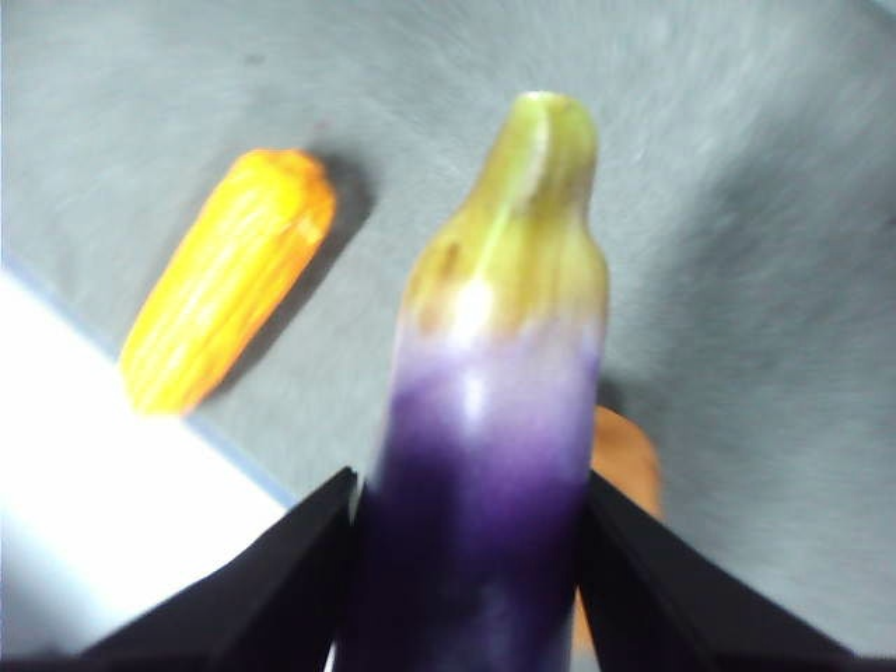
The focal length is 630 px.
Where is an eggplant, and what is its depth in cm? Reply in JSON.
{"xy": [471, 504], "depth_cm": 9.3}
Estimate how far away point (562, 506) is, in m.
0.10
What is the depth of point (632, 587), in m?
0.08
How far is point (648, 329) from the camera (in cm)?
26.7
